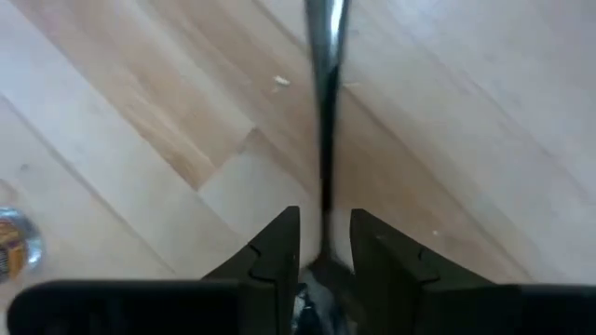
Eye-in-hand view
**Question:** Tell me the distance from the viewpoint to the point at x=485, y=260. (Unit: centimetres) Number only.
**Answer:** 11

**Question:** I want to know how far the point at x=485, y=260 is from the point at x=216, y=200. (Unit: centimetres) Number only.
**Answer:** 11

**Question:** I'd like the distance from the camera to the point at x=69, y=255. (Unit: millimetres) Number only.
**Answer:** 173

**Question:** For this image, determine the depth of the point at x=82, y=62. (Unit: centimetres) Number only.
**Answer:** 14

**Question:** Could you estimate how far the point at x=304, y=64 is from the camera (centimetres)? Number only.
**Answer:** 11

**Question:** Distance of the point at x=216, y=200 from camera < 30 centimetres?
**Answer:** yes

